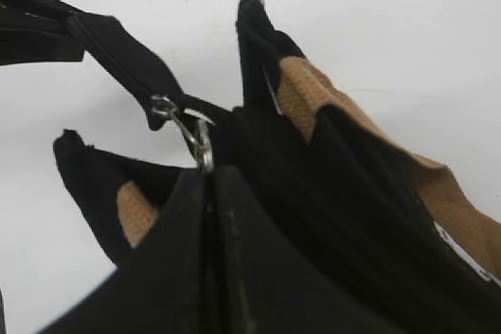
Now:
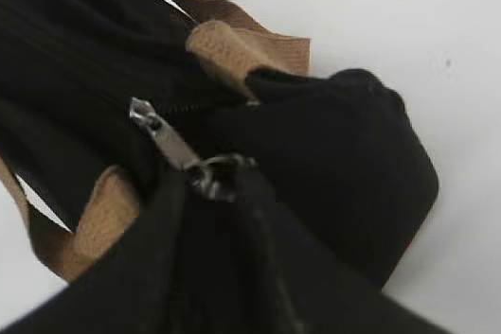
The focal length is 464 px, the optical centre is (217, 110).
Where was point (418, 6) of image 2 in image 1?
out of view
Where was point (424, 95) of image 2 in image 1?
out of view
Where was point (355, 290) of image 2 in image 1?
on the gripper
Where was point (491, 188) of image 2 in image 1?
out of view
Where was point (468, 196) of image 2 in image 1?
out of view
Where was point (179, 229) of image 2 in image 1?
on the gripper
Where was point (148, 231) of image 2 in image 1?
on the gripper
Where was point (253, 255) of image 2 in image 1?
on the gripper
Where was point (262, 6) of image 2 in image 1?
[440, 154]
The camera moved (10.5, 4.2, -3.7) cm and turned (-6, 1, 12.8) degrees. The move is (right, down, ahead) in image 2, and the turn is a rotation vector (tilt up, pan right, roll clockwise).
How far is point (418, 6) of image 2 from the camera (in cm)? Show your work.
In image 1: out of view, so can't triangulate
Depth ≈ 30.1 cm
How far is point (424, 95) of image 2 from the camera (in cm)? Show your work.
In image 1: out of view, so can't triangulate
Depth ≈ 28.1 cm
